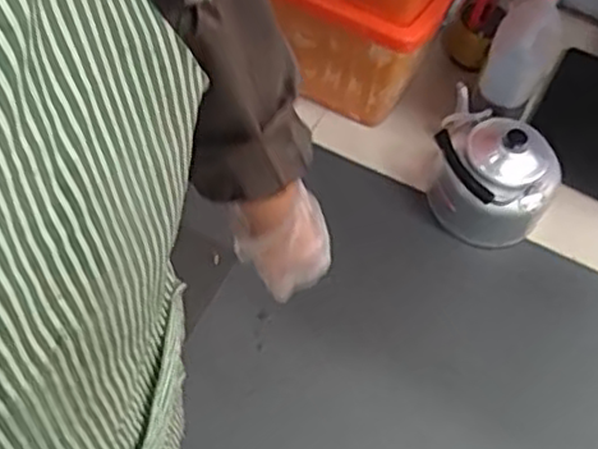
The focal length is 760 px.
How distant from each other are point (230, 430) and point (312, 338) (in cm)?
24.9

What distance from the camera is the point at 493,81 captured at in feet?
5.63

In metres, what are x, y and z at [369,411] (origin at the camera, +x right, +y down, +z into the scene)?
(0.136, 0.358, 1.455)

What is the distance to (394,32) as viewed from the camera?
4.963 ft

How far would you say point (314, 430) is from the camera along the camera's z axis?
1422 mm

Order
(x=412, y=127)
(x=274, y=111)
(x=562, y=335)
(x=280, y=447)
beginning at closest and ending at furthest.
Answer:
(x=274, y=111) < (x=280, y=447) < (x=562, y=335) < (x=412, y=127)

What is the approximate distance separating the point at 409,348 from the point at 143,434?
3.739 feet

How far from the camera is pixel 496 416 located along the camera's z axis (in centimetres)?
150.5

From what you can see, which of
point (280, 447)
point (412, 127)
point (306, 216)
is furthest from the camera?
point (412, 127)

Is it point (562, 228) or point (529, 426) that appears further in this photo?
point (562, 228)

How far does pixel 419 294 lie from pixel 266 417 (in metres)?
0.42

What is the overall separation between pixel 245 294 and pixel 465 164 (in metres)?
0.52

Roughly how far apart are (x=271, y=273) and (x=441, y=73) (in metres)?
1.34

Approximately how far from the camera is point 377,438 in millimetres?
1433

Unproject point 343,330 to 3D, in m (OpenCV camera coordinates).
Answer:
(0.088, 0.213, 1.523)

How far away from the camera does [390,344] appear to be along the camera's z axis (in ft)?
5.02

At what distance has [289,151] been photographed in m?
0.57

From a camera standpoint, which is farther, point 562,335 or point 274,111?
point 562,335

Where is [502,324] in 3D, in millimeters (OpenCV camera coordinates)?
(427, 209, 1601)

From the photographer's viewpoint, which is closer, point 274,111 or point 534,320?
point 274,111

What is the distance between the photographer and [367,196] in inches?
64.83

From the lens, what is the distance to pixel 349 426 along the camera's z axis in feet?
4.71

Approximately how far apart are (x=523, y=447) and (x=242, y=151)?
1.17 meters
